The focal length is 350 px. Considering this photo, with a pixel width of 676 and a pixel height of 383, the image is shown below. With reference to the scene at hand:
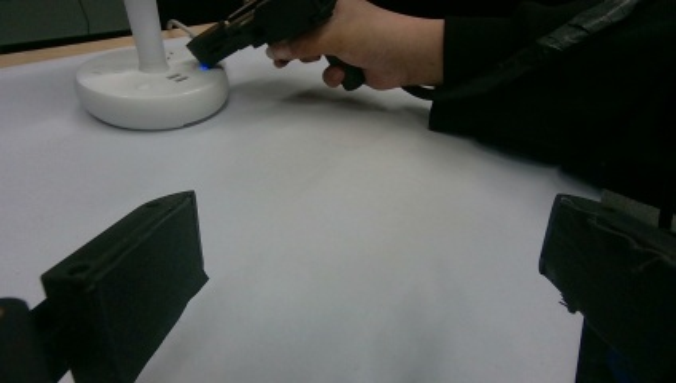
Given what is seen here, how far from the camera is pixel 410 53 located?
292mm

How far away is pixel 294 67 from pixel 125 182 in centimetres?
25.7

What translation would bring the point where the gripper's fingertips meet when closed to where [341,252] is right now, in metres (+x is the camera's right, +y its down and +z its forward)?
(-0.007, 0.029, 0.086)

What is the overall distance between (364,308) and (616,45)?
0.813 ft

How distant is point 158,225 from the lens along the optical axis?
0.238 ft

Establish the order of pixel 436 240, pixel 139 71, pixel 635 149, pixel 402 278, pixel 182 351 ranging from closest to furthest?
pixel 182 351 → pixel 402 278 → pixel 436 240 → pixel 635 149 → pixel 139 71

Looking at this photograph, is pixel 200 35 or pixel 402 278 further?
pixel 200 35

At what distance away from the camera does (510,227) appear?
0.764 ft

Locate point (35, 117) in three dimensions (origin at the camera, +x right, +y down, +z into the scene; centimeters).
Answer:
(-23.7, -5.8, 27.0)

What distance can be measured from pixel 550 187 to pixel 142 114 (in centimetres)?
32.6

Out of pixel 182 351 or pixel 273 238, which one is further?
pixel 273 238

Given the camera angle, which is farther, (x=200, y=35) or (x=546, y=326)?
(x=200, y=35)

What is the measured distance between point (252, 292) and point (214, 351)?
0.032m

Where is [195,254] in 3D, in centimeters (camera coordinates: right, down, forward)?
(-3.5, 1.6, 8.6)

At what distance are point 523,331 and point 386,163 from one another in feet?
0.492

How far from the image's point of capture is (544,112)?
272 millimetres

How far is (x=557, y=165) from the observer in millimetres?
306

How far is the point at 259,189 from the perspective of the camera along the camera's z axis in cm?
23.4

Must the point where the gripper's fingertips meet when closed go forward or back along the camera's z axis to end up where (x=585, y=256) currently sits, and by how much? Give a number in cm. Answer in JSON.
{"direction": "back", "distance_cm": 3.7}

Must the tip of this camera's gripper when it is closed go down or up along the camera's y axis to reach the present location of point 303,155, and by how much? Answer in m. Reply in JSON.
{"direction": "up", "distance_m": 0.034}

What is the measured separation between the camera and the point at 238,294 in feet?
0.555

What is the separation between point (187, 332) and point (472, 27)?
291 mm

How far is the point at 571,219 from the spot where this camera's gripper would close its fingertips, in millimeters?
55

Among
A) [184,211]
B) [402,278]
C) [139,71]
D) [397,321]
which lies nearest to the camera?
[184,211]

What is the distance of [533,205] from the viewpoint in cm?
25.6

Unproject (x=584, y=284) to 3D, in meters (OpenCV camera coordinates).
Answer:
(0.055, 0.021, 0.076)

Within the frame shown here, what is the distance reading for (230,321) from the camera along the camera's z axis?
0.518 feet
